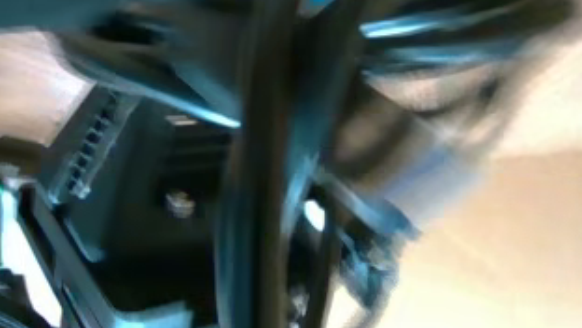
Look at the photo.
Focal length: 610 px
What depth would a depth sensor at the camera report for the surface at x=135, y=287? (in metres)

0.149 m

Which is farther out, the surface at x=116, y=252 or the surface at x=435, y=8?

The surface at x=116, y=252

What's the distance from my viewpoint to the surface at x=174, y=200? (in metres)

0.163 m

